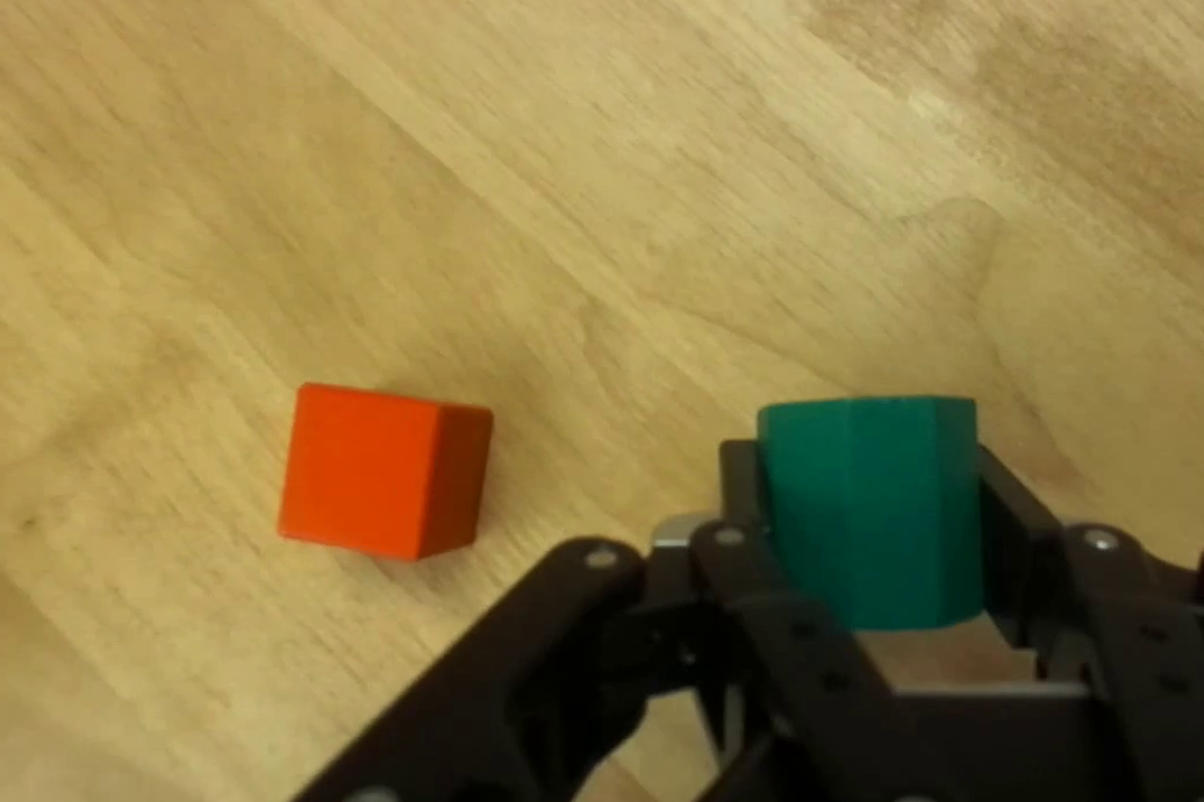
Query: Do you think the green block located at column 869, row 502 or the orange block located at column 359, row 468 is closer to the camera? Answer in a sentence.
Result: Comparing how far the green block located at column 869, row 502 and the orange block located at column 359, row 468 are from the camera, the nearer is the green block.
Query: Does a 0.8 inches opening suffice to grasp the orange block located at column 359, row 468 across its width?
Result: No.
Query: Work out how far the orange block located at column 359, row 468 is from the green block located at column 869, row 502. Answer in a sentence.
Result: Going straight from the orange block located at column 359, row 468 to the green block located at column 869, row 502 covers 105 millimeters.
